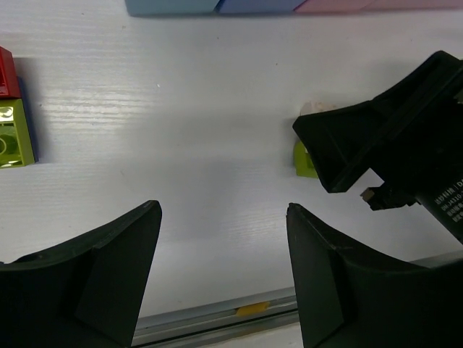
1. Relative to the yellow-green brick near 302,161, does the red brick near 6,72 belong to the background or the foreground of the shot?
The foreground
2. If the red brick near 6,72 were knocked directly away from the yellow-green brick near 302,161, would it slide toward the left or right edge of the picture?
Left
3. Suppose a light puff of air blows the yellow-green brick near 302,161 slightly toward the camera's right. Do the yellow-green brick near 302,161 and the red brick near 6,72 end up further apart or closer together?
Further apart
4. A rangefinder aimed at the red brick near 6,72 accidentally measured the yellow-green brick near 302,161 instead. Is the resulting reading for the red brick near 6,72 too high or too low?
Too high
